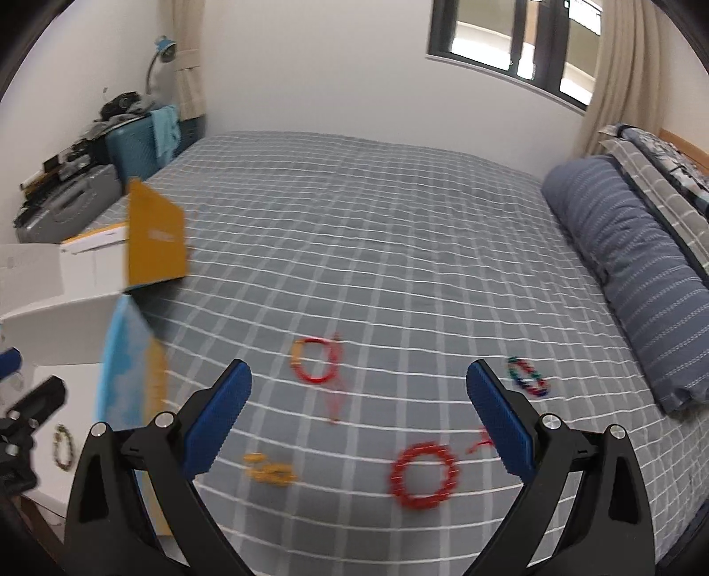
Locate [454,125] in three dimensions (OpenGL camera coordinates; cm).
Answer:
(35.3, 62.4, -86.3)

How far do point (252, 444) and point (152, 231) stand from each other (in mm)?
274

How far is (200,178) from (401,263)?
28.44 inches

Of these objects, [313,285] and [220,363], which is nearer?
[220,363]

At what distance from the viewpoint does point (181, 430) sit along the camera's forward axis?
60 mm

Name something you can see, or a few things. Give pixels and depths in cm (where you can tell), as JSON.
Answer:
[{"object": "multicoloured bracelet", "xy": [527, 377]}, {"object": "red bead bracelet", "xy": [423, 475]}, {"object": "red cord bracelet", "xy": [316, 360]}, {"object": "rolled blue quilt", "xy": [634, 275]}, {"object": "bed", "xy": [399, 231], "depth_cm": 57.0}]

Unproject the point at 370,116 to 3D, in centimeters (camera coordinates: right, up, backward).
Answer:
(3.2, 65.9, -89.8)

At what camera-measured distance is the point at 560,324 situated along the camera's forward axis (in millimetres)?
398

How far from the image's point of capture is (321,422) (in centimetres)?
25.2

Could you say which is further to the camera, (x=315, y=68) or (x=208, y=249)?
(x=315, y=68)

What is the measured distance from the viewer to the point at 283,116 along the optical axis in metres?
0.928

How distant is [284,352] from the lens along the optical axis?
0.315 m

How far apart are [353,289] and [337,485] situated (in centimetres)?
28.0

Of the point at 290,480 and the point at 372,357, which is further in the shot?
the point at 372,357

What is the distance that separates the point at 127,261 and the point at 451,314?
1.401 feet

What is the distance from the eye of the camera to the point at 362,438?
0.245 m

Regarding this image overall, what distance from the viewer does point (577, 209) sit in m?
0.585

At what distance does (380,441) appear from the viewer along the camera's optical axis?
244 mm
